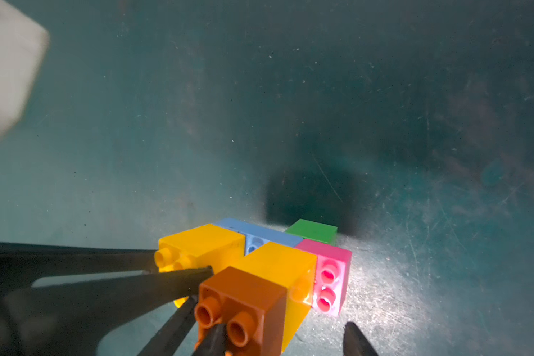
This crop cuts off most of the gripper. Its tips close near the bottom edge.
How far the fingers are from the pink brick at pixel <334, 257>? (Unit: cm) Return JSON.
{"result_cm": 4.8}
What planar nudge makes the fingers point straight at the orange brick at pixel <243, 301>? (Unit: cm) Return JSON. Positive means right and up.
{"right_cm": -1.3, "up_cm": 1.9}
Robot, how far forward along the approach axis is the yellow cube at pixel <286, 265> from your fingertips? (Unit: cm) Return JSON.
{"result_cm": 2.7}
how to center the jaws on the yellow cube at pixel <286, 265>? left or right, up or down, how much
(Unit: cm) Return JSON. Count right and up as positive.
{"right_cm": 0.4, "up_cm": 1.2}
